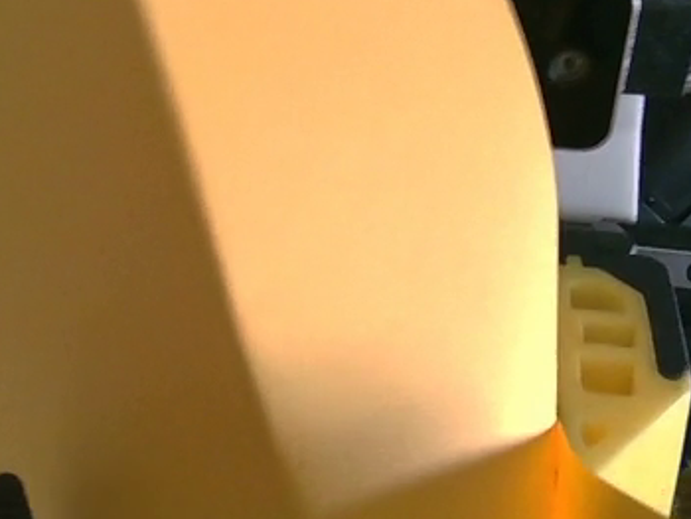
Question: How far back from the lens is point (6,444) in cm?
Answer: The camera is 10.8 cm from point (6,444).

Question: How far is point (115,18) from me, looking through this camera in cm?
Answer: The camera is 9.0 cm from point (115,18).

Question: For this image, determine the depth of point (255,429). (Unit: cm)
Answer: That's 8.9 cm.

